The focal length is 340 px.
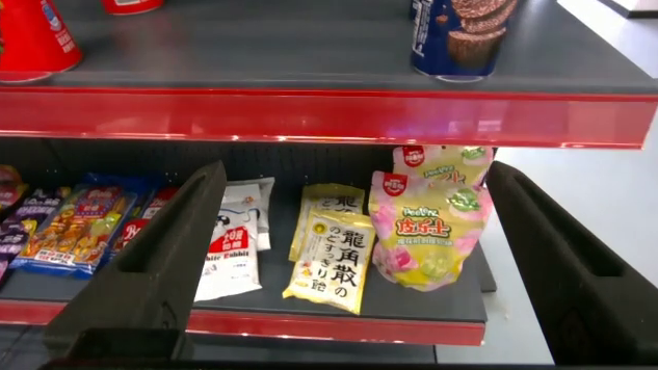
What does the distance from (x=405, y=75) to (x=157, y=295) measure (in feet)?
0.772

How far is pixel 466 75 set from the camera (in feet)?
0.822

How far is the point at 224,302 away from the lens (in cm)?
58.1

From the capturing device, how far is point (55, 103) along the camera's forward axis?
27.0 centimetres

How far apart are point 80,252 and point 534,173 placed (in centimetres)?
157.7

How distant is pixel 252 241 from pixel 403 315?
0.958ft

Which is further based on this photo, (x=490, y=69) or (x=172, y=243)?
(x=490, y=69)

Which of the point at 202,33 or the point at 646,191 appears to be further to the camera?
the point at 646,191

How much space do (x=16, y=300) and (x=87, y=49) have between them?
1.777 ft

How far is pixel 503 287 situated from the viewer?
1.125 meters

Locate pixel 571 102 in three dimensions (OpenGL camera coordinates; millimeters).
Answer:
(175, 60, -247)

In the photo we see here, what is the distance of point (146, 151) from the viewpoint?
72.6 cm

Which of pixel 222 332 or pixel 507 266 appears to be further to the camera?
pixel 507 266

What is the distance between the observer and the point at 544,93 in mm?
247

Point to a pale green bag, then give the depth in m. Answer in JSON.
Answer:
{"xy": [428, 221], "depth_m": 0.514}

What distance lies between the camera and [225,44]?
32.2 centimetres

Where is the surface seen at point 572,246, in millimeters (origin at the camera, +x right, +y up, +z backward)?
(63, -16, -89)

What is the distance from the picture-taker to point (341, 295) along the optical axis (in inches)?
22.45
